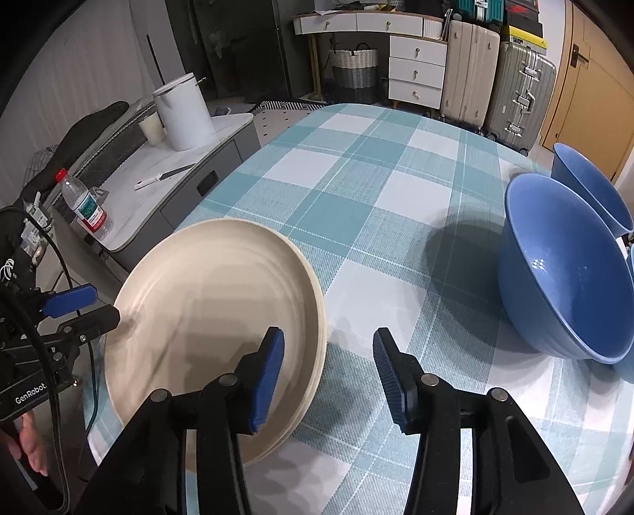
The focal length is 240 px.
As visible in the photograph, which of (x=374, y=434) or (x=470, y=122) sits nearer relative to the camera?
(x=374, y=434)

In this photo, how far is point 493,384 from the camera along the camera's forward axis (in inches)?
5.57

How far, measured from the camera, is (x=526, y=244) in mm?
170

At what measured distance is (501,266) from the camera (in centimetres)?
14.5

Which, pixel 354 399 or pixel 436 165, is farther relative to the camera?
pixel 436 165

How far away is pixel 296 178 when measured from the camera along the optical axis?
275mm

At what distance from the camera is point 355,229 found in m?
0.226

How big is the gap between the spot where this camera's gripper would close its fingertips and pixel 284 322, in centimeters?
4.9

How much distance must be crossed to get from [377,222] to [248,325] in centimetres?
15.0

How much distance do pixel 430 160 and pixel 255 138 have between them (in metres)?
0.613

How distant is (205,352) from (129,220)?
1.622ft

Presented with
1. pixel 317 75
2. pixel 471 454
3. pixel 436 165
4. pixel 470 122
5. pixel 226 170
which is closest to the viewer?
pixel 471 454

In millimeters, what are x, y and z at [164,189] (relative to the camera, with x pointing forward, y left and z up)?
(458, 391, 202)

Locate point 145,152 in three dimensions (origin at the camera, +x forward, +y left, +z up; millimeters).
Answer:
(639, 693, 462)

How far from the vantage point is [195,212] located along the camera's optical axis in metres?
0.262

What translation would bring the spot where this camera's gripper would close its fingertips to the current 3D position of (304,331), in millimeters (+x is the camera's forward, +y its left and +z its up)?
(27, 17, -1)

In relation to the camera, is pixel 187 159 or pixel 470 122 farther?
pixel 470 122

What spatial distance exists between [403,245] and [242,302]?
0.147 m

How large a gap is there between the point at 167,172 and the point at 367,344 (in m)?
0.645

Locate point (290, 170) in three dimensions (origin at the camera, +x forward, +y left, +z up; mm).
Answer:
(286, 48, 132)

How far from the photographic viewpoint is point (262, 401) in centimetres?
7.1

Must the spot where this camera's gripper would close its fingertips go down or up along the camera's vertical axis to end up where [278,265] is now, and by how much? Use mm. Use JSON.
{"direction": "up", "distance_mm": 43}

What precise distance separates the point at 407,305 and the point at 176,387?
0.197 meters

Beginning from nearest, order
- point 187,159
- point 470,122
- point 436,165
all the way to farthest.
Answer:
point 436,165 → point 187,159 → point 470,122

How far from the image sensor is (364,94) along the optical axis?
1311 millimetres

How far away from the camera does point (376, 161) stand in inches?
11.15

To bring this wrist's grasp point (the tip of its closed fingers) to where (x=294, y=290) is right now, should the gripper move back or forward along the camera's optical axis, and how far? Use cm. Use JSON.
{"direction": "forward", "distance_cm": 4.1}
